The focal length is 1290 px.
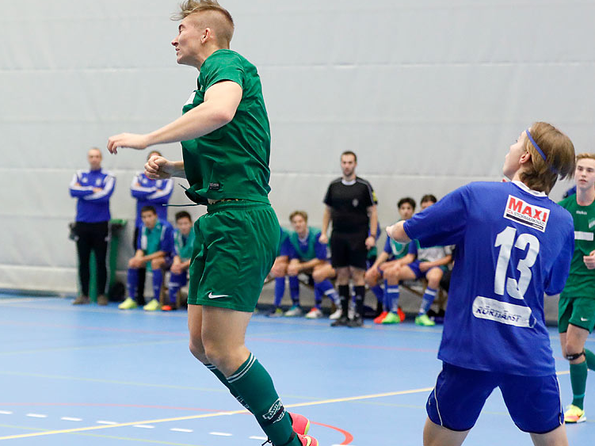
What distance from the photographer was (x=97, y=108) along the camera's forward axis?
1932cm

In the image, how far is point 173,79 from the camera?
18.7 meters

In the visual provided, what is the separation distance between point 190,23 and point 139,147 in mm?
850

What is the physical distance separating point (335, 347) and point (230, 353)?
8.72 meters

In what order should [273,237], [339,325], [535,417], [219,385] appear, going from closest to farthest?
[535,417] → [273,237] → [219,385] → [339,325]

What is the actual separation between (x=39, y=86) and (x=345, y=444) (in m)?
12.9

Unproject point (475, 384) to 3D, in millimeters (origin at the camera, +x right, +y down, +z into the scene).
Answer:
(611, 556, 4506)

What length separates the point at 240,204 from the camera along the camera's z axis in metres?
5.49

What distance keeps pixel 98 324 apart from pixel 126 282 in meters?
3.53

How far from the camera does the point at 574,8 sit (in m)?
16.5

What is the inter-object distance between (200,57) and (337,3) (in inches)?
486

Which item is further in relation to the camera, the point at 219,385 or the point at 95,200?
the point at 95,200

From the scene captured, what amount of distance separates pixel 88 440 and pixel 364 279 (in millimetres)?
8894

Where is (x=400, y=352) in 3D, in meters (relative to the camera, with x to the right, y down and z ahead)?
(1.07, 1.36, 13.60)

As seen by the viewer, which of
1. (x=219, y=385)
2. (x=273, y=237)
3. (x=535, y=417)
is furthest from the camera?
(x=219, y=385)

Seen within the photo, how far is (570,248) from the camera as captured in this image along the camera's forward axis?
15.8ft

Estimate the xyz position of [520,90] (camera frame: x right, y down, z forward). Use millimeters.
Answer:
(2865, -1703, 16817)

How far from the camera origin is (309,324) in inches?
656

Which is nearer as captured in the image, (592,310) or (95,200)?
(592,310)

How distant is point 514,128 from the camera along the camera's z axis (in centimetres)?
1680

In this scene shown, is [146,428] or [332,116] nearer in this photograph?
[146,428]

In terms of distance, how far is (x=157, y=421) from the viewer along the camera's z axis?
8.89 metres

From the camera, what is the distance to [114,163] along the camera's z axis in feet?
63.7
